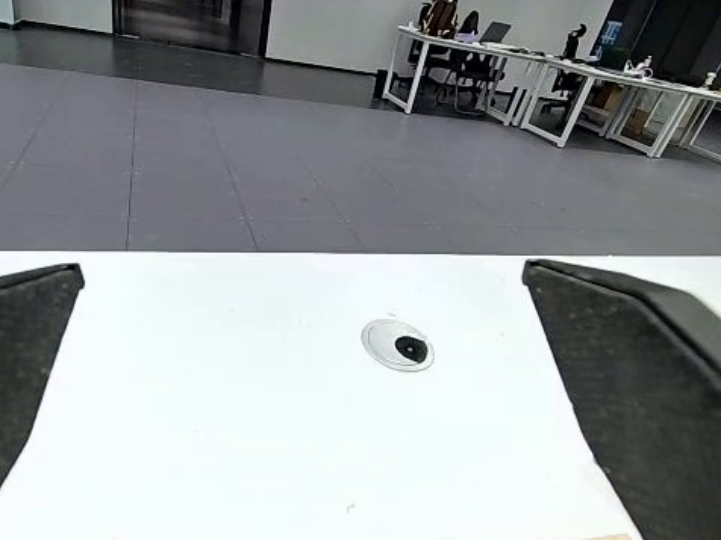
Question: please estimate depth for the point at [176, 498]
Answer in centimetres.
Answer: Approximately 23.2 centimetres.

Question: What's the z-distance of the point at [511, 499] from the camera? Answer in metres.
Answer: Approximately 0.280 metres.

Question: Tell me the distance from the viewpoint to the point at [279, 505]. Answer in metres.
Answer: Approximately 0.243 metres.

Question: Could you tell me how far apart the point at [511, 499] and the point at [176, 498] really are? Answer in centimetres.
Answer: Approximately 19.1 centimetres.

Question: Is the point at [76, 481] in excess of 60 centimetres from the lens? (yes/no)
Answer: No.

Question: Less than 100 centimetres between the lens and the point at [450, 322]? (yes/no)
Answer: Yes.

